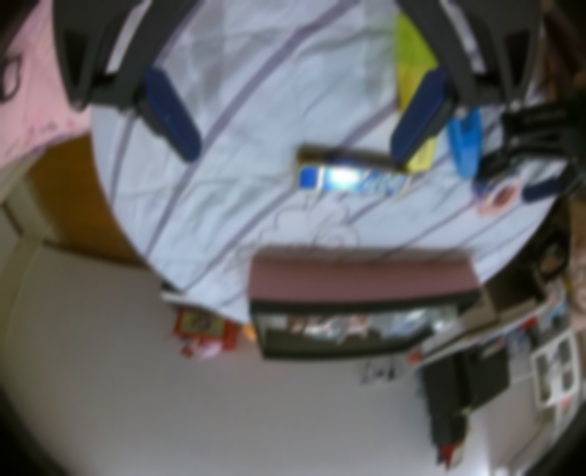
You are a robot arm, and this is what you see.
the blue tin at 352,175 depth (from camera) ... 5.4 inches
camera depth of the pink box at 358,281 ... 8.3 inches
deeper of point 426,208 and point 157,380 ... point 157,380
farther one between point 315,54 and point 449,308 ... point 449,308
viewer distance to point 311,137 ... 5.2 inches
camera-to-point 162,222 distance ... 7.0 inches
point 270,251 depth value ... 8.3 inches
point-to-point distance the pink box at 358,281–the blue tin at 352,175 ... 4.5 inches
